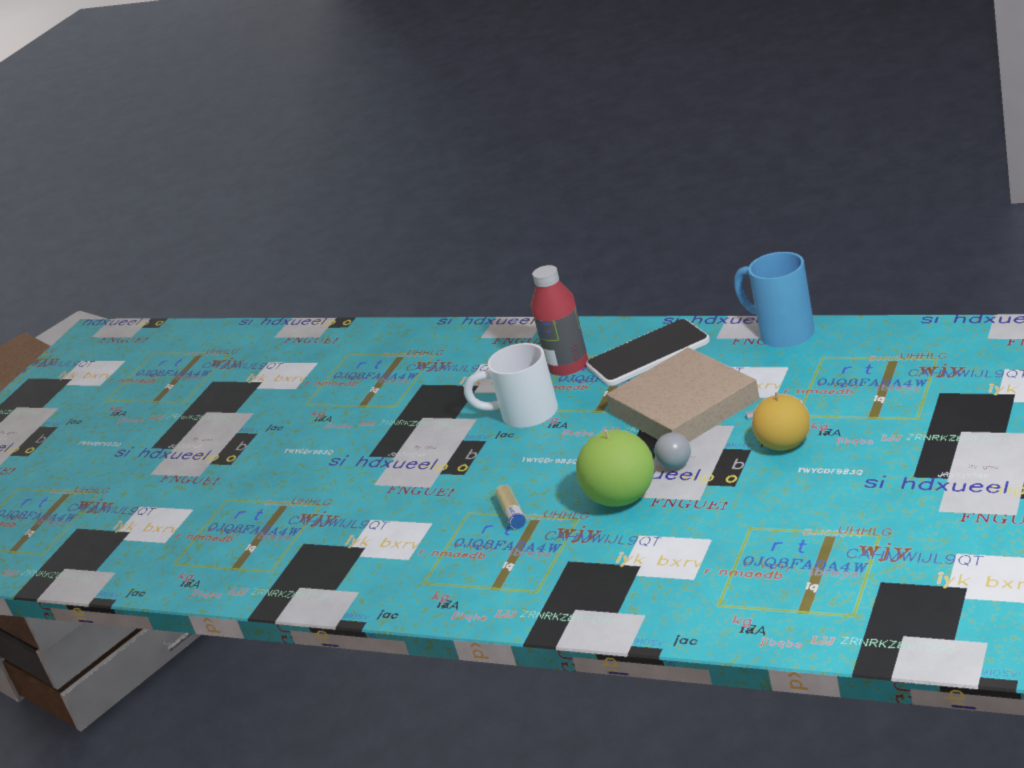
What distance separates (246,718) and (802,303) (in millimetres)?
1519

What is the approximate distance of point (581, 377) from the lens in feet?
6.571

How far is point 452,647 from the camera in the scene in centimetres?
163.7

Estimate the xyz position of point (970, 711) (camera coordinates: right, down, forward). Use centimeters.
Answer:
(72.9, 52.0, 258.7)

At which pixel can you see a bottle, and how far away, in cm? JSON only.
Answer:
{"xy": [557, 323], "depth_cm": 197.8}

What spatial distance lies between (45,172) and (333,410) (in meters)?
4.069

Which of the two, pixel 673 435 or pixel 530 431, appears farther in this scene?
pixel 530 431

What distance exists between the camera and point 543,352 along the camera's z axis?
6.308ft

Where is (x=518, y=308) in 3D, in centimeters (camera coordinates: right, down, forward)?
(1.6, -19.0, 409.6)

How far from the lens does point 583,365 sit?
6.622 feet

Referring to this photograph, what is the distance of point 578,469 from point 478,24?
15.038 ft

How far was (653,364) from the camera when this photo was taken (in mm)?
1978

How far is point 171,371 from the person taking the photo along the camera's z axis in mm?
2274

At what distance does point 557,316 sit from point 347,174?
128.05 inches

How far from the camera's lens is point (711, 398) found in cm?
184.2

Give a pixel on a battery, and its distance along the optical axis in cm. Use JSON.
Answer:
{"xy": [510, 507], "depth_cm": 176.9}

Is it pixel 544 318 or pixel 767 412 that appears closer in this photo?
pixel 767 412

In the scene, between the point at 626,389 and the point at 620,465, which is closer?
the point at 620,465

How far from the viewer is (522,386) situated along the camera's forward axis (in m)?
1.906
